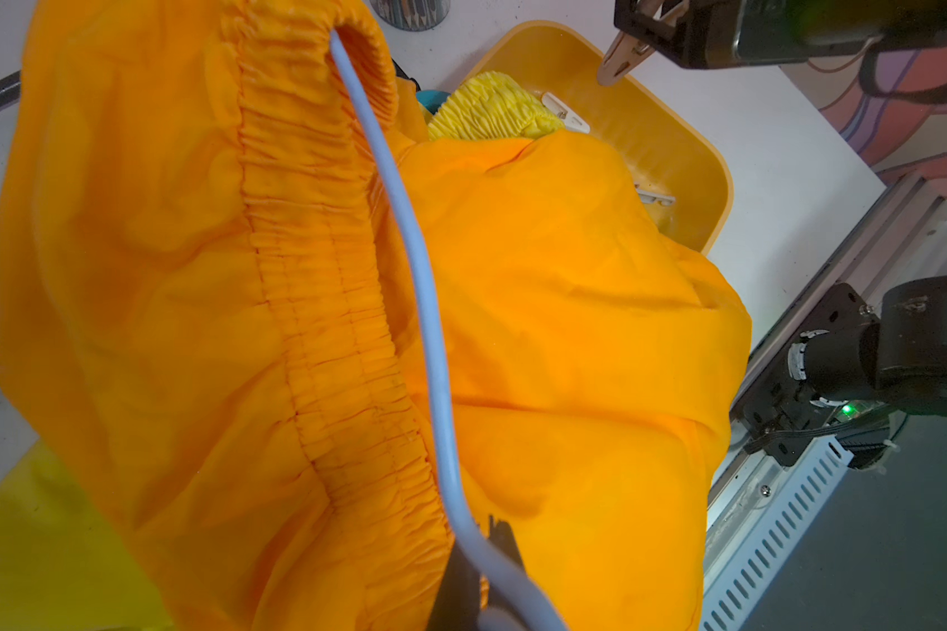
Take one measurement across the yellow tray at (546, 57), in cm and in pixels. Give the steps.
Physical span ≈ 24.0 cm
Opposite edges: (502, 39), (726, 217)
Span in pixels = √((726 − 502)² + (217 − 39)²) = 286 px
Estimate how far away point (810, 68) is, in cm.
48.5
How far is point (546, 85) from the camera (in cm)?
38.8
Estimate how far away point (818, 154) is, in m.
0.45
